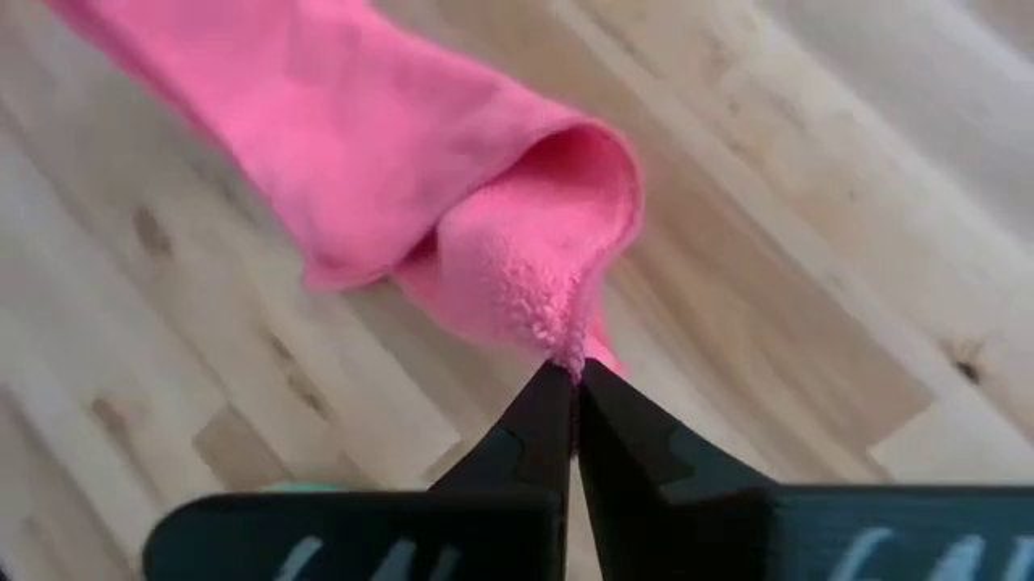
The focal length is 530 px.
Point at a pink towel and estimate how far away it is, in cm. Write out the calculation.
Pixel: (443, 184)
Endpoints: (299, 245), (407, 35)
Apparent size = √((407 - 299)² + (245 - 35)²) = 236 px
Actual size ≈ 10.3 cm
Distance = focal length · actual size / apparent size = 530 · 10.3 / 236 = 23.1 cm
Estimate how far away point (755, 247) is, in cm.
21.5
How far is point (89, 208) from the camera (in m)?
0.306
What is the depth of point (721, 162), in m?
0.216
